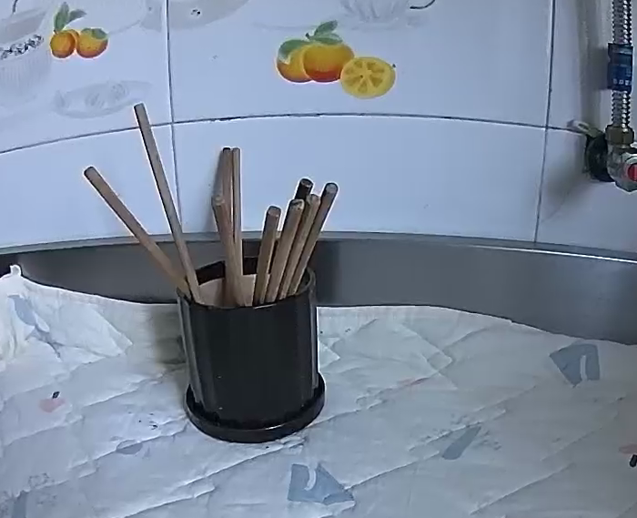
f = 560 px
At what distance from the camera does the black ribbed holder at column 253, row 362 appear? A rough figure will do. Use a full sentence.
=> The black ribbed holder at column 253, row 362 lies at roughly 0.38 meters from the camera.
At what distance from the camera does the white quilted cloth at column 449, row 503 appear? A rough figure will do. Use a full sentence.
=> The white quilted cloth at column 449, row 503 lies at roughly 0.33 meters from the camera.
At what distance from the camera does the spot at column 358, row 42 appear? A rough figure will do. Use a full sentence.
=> The spot at column 358, row 42 lies at roughly 0.46 meters from the camera.
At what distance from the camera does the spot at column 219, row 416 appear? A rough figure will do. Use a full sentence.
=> The spot at column 219, row 416 lies at roughly 0.41 meters from the camera.
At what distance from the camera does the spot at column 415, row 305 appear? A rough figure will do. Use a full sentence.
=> The spot at column 415, row 305 lies at roughly 0.49 meters from the camera.
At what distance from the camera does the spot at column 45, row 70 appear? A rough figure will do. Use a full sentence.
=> The spot at column 45, row 70 lies at roughly 0.49 meters from the camera.
